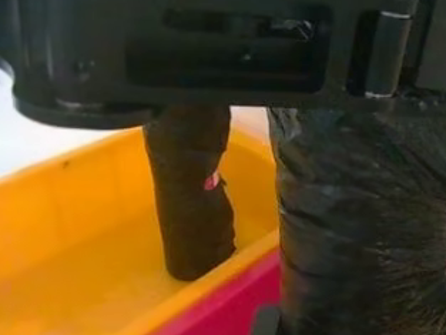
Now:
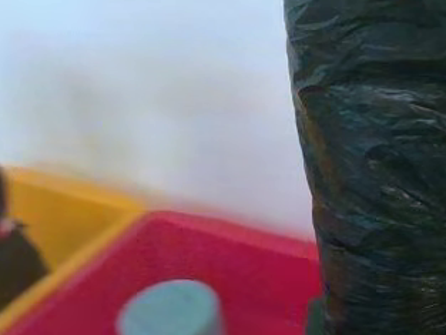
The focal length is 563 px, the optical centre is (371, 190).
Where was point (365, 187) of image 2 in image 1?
on the gripper
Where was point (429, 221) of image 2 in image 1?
on the gripper
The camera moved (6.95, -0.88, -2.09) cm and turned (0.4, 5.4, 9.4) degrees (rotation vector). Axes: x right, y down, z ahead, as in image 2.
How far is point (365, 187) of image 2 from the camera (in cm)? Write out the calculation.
Same point in image 1: it moves with the camera, so can't triangulate
Estimated depth: about 10.4 cm
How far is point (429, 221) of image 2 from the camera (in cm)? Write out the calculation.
Same point in image 1: it moves with the camera, so can't triangulate
Estimated depth: about 10.6 cm
